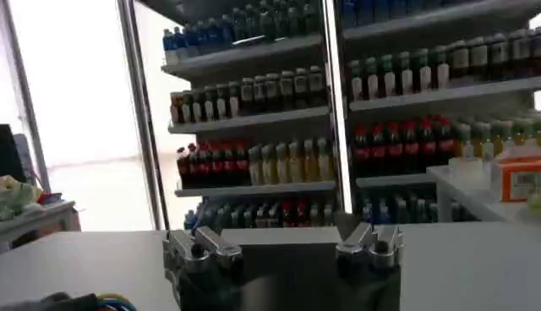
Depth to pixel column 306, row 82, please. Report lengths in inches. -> 54.5 in
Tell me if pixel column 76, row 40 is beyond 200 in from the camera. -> no
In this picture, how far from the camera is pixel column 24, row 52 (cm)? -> 260.3 cm
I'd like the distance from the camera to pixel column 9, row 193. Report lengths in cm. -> 117.9 cm
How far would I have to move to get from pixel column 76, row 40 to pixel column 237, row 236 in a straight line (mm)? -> 2717 mm
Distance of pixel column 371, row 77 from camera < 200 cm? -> yes
